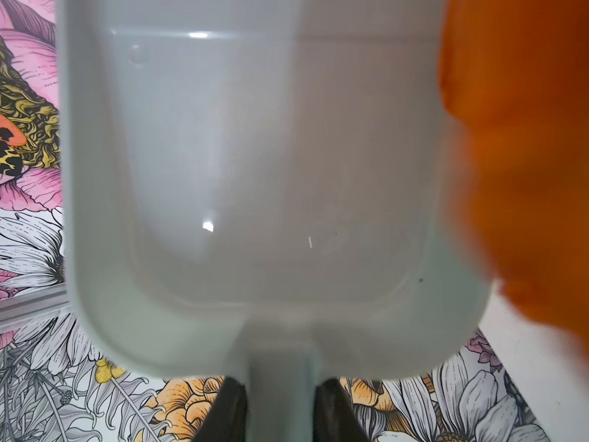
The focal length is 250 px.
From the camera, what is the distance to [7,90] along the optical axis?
210 mm

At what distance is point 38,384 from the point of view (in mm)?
417

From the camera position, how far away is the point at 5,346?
0.438 meters

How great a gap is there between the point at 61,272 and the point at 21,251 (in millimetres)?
86

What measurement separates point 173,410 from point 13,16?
0.513m

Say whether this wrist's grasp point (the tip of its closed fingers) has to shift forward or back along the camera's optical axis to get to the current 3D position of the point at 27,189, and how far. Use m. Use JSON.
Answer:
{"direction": "forward", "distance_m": 0.201}

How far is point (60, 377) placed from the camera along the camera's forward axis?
1.396ft

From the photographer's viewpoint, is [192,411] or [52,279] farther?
[52,279]

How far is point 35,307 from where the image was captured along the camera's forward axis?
46.0 centimetres

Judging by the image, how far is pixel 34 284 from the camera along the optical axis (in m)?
0.447

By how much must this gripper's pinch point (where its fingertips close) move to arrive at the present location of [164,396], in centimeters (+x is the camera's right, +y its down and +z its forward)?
(-22.0, 23.6, 33.1)

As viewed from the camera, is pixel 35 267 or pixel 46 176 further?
pixel 35 267

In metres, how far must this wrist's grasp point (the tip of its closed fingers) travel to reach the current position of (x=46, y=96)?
0.320

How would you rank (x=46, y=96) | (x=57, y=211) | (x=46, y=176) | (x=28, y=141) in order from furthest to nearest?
1. (x=57, y=211)
2. (x=46, y=176)
3. (x=28, y=141)
4. (x=46, y=96)

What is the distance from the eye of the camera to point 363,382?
458mm

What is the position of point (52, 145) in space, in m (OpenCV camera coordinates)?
(-0.278, -0.081, 0.267)

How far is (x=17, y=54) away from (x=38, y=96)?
0.038 meters

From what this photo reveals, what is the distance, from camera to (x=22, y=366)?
428 mm

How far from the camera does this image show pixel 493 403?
1.527 feet

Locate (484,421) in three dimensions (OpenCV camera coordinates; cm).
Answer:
(32.0, 31.7, 45.0)

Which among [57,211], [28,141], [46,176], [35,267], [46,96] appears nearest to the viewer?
[46,96]

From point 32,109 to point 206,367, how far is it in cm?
32.0

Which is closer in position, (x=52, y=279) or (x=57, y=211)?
(x=57, y=211)

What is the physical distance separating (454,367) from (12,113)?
72.1cm

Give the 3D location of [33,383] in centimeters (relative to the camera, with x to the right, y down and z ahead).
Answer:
(-45.9, 26.6, 41.8)

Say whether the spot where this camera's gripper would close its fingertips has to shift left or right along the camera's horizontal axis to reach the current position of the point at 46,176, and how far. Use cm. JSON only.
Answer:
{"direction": "left", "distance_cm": 30.5}

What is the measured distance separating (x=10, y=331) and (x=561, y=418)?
0.925 meters
